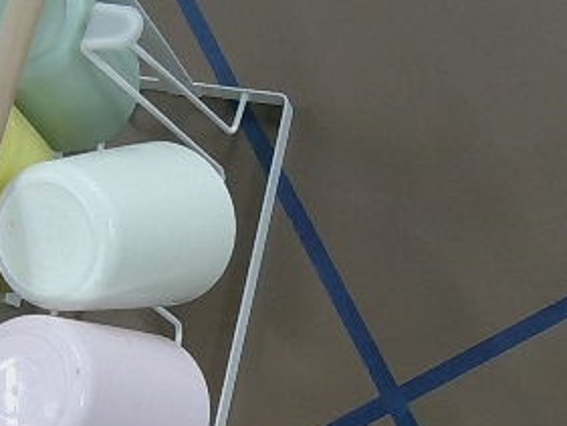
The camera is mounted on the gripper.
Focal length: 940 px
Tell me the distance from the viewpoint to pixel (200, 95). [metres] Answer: 0.550 m
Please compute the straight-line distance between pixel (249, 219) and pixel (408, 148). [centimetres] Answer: 9.6 cm
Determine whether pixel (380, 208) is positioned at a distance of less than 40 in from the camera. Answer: yep
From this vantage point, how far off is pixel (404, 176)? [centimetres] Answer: 50.8 cm
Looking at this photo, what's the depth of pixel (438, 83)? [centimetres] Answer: 52.0 cm
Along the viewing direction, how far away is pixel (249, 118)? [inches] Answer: 21.3 in
